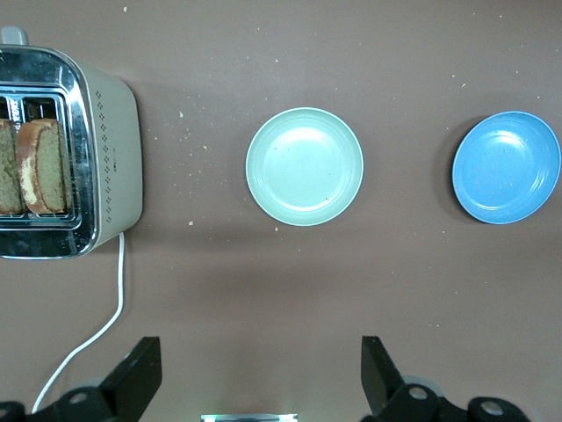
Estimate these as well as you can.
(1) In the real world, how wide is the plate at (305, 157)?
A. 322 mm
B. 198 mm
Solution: B
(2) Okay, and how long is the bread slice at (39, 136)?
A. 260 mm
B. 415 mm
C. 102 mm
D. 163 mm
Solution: C
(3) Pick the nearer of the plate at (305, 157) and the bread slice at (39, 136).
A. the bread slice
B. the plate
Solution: A
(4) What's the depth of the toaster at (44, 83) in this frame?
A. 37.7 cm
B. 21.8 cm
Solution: A
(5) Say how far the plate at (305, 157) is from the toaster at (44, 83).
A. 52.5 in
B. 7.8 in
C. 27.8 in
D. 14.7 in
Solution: D
